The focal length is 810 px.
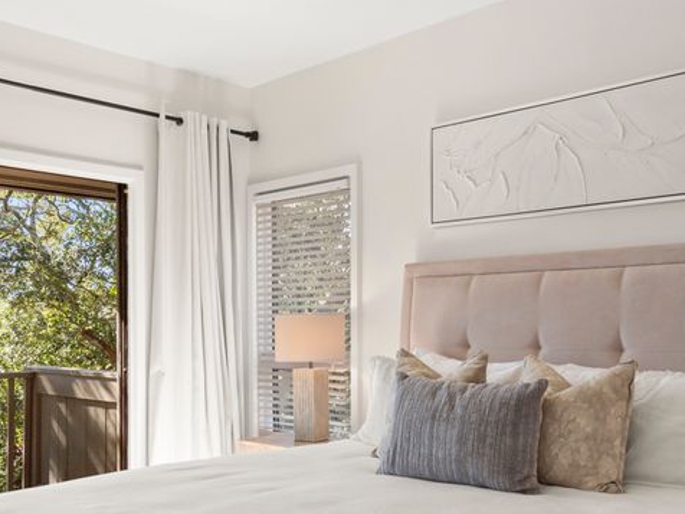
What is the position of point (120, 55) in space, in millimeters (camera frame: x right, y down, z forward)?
(-1158, -1064, 4646)

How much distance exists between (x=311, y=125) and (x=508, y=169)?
4.79ft

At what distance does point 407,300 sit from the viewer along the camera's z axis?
12.5 ft

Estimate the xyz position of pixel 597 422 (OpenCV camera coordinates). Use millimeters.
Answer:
(746, 481, 2258)

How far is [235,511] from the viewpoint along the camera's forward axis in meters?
2.03

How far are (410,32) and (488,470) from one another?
98.8 inches

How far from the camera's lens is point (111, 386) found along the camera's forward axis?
5135mm

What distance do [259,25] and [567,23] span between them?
1.51 meters

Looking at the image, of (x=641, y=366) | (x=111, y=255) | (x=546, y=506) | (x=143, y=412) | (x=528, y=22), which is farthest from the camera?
(x=111, y=255)

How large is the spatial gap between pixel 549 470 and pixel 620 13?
1903 millimetres

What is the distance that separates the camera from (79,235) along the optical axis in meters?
5.82

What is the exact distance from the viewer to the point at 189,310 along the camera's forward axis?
4677 mm

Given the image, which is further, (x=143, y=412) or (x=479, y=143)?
(x=143, y=412)

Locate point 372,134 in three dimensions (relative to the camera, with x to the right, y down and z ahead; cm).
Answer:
(17, -62, 425)

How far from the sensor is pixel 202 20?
4.09 m

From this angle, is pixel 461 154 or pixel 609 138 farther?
pixel 461 154

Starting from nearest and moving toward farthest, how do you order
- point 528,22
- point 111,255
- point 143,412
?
1. point 528,22
2. point 143,412
3. point 111,255

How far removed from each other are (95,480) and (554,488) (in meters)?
1.36

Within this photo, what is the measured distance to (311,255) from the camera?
15.1 feet

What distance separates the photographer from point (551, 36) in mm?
3438

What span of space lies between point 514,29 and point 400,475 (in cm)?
210

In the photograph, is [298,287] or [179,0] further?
[298,287]

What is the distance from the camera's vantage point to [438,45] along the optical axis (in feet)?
12.9
